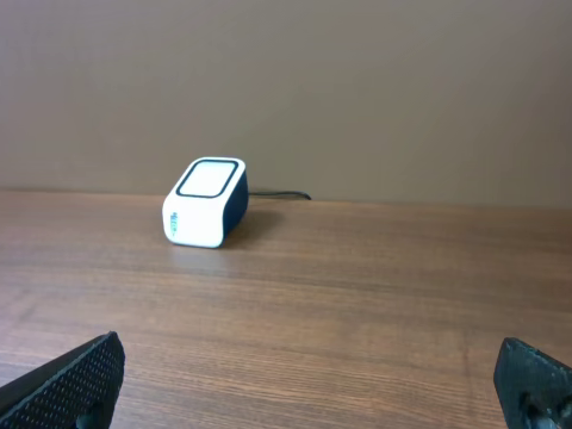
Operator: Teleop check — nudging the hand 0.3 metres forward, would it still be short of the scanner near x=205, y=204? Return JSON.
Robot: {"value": true}
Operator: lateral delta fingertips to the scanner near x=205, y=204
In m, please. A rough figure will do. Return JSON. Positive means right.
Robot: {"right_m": -0.14}
